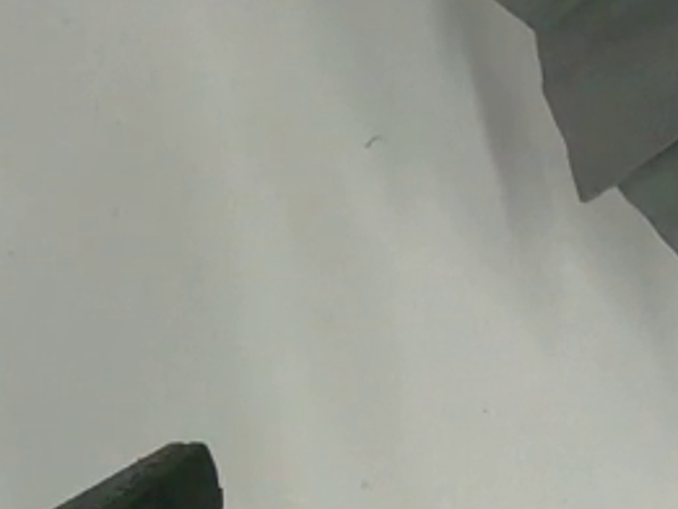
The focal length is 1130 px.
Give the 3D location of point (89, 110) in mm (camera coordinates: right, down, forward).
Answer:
(-100, -59, 495)

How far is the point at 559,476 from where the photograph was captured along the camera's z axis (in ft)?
1.75

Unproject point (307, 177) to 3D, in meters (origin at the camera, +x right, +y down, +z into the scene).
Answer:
(-0.012, -0.034, 0.523)

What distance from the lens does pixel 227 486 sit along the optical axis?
18.65 inches

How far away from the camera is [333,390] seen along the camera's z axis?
0.50 metres

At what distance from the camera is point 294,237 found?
1.685ft

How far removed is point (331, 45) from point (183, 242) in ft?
0.41

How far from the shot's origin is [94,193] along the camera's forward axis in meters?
0.49

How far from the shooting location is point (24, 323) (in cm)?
46.3

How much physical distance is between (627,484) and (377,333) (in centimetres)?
15.2

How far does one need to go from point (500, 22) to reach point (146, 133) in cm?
19.8

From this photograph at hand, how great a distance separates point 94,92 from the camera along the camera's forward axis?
0.50 meters

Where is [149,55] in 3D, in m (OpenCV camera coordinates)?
(-0.078, -0.084, 0.510)

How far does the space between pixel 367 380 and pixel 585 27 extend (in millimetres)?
186

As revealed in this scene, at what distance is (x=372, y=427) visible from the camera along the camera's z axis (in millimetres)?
503

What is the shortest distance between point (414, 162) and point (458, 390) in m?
0.11

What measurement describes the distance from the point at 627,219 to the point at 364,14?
173 millimetres

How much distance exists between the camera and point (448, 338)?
52.9cm
